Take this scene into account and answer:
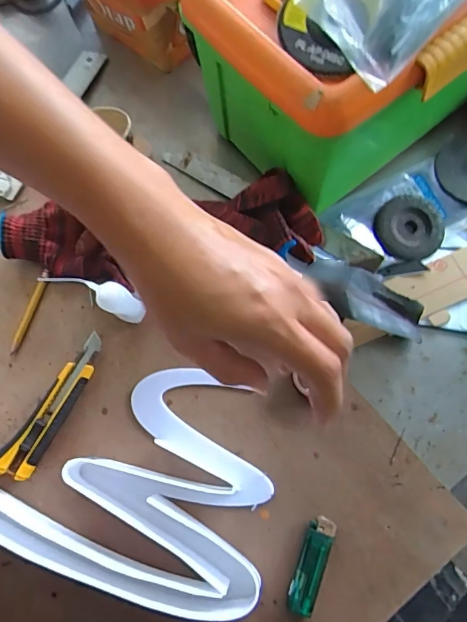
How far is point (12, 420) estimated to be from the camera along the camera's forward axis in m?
0.462

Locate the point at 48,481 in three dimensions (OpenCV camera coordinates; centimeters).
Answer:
(-18.6, 17.1, 44.6)

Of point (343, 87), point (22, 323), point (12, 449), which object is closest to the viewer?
point (343, 87)

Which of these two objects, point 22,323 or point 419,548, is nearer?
point 419,548

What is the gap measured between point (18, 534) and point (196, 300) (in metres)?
0.316

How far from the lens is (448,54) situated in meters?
0.357

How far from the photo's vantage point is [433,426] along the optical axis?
44.9 cm

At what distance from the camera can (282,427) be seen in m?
0.441

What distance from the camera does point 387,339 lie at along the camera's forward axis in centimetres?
48.1

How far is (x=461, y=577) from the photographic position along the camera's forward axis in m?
0.554

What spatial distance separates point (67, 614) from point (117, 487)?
0.115 meters

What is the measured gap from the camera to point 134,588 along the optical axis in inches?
14.97

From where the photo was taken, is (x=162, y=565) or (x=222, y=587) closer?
(x=222, y=587)

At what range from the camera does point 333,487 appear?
0.420 m

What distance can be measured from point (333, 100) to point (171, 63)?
343 millimetres

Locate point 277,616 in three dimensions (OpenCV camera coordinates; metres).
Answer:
(0.039, 0.271, 0.394)

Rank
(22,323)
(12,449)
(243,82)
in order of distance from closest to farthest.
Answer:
(243,82) → (12,449) → (22,323)

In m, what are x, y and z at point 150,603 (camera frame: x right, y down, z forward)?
(-0.069, 0.245, 0.372)

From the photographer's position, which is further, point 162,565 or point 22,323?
point 22,323

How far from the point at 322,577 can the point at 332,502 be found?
0.064 m

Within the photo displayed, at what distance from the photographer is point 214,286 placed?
23.4 cm

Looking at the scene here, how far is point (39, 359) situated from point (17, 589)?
0.708 feet

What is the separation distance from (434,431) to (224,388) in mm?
216
